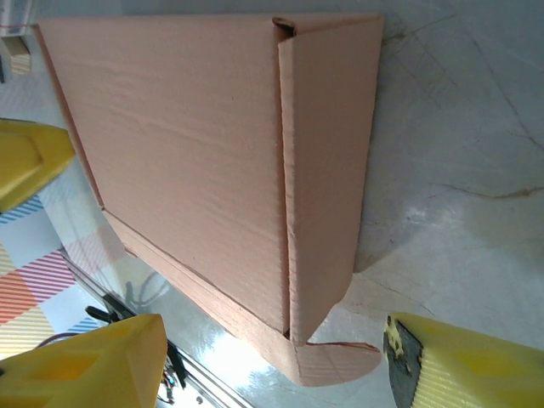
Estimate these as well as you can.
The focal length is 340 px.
At what distance from the camera does the box at (187, 153) appear?

4.4 inches

Which one is more distant from the lens: the spot at (44, 218) or the spot at (376, 368)?

the spot at (44, 218)

How much distance separates the camera from the spot at (163, 237)?

6.2 inches

Can you measure the box at (187, 153) to the spot at (25, 303)?

28.2 inches

Find the distance between the spot at (163, 237) and the spot at (435, 127).

4.8 inches

Is the spot at (275, 308) less than 2 inches from the camera? Answer yes or no.

no

The spot at (435, 127) — depth?

3.8 inches

Which object lies further away from the lens, the spot at (25, 303) or the spot at (112, 111)?

the spot at (25, 303)

